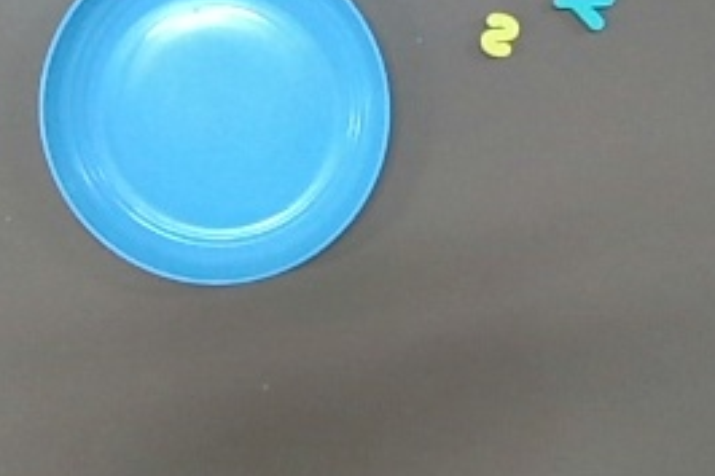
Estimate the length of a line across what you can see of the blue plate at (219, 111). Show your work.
True size ≈ 19.7 cm
Edge pixels: (41, 110), (391, 110)
Size in pixels = 391 − 41 = 350 px
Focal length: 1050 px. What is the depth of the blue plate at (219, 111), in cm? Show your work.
Depth = focal length × true size ÷ size in pixels = 1050 × 19.7 ÷ 350 = 59.1 cm
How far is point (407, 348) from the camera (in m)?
0.632
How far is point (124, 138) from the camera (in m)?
0.604
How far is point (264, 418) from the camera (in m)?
0.637
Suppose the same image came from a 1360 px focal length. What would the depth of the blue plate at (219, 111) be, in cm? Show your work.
Depth = focal length × true size ÷ size in pixels = 1360 × 19.7 ÷ 350 = 76.5 cm
